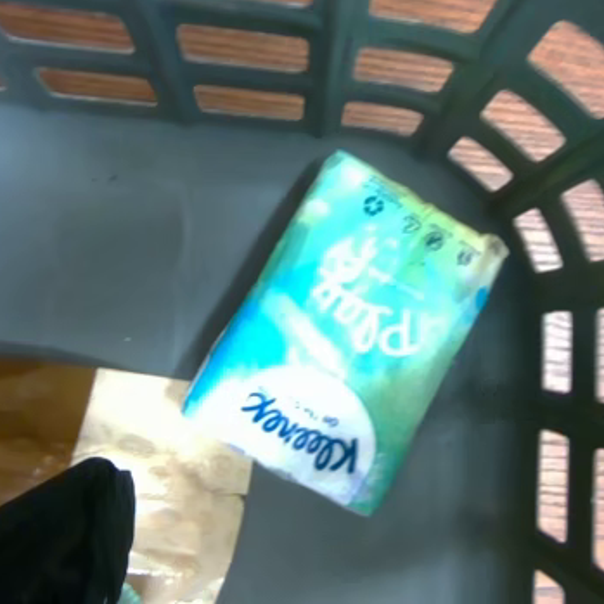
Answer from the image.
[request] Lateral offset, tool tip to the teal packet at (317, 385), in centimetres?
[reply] Left 1.1 centimeters.
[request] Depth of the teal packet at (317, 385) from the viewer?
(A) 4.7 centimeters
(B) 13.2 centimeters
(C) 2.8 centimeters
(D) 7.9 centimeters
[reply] B
